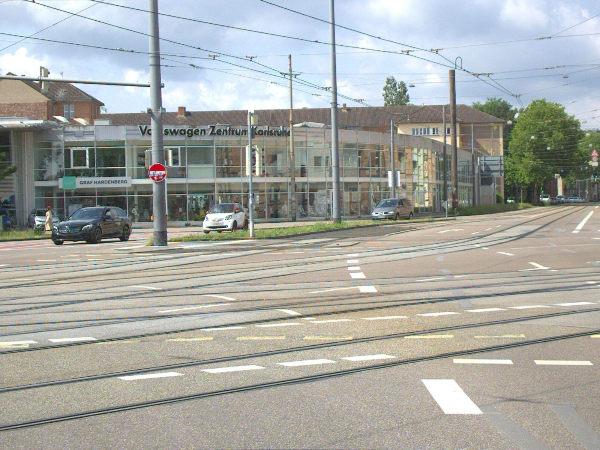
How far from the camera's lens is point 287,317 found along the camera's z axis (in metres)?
15.5

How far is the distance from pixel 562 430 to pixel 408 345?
14.4 ft

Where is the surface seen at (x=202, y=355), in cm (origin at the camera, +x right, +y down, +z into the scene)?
(-91, 121, 1199)

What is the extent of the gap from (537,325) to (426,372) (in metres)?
3.89

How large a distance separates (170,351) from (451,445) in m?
5.16

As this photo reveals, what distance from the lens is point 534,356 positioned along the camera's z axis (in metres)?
11.5

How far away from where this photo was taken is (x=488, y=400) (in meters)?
9.23

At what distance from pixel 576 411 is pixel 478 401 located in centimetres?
71

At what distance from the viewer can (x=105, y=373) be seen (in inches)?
425

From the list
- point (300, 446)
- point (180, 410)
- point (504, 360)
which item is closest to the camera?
point (300, 446)

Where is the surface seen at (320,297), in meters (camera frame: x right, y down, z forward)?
(0.30, 1.06, 18.94)

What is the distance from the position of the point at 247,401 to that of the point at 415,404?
3.88 feet

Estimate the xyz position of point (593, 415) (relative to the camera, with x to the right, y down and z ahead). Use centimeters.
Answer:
(195, 126, 858)

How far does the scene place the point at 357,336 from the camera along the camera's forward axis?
13264 mm

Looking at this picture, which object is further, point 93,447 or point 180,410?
point 180,410

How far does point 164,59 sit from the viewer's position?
139 ft

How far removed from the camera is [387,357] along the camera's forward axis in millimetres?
11472

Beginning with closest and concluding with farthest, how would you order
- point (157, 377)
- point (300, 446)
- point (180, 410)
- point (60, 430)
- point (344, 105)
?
point (300, 446), point (60, 430), point (180, 410), point (157, 377), point (344, 105)

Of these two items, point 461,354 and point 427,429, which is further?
point 461,354

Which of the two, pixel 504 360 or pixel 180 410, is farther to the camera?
pixel 504 360

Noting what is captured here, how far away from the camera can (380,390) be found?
9.69 meters

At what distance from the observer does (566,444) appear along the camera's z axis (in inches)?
303

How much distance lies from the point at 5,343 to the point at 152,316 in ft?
10.1
